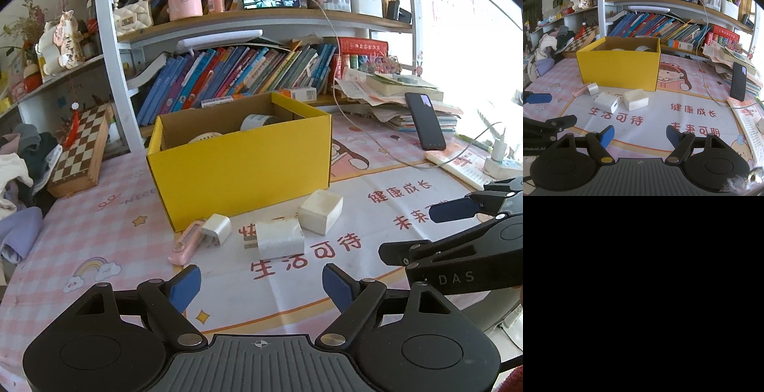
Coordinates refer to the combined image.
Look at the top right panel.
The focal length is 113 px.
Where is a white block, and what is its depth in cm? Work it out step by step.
Position in the image: (636, 99)
Opposite edges: (624, 102), (648, 96)
Size in pixels = √((648 − 624)² + (102 − 96)²) = 25 px
Real size ≈ 5.9 cm
Distance = focal length × real size ÷ size in pixels = 113 × 5.9 ÷ 25 = 26.7 cm
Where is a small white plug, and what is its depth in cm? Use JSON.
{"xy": [592, 88], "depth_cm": 29.6}
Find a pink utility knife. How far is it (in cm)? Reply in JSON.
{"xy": [580, 90], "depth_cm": 30.2}
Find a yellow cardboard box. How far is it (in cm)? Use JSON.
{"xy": [619, 67], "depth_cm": 28.7}
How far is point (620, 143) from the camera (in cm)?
20.7
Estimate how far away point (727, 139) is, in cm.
20.4
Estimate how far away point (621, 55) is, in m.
0.26
